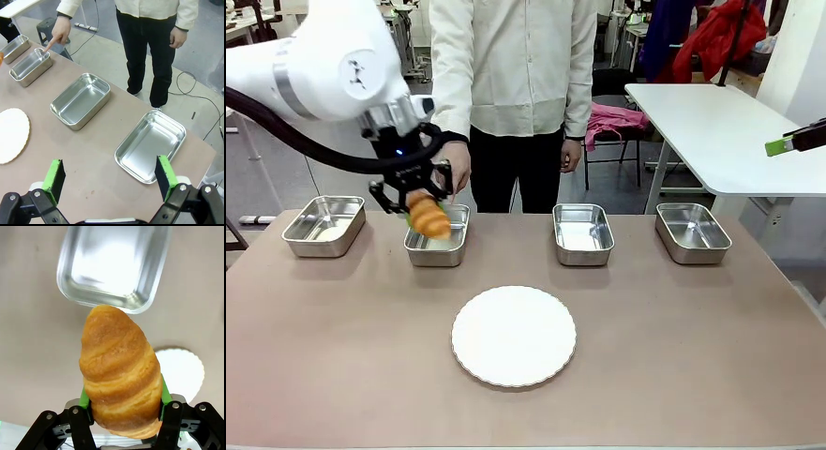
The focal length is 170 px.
Looking through the camera, the plate located at (6, 136) is about 53 cm away.
Measured from the camera, the spot at pixel (160, 60) is 99 cm away.
The spot at pixel (93, 96) is at a depth of 58 cm.
The distance between the lens and the spot at pixel (175, 117) is 149 cm.
Between the spot at pixel (139, 81) and the spot at pixel (196, 49), the one that lies farther from the camera is the spot at pixel (196, 49).
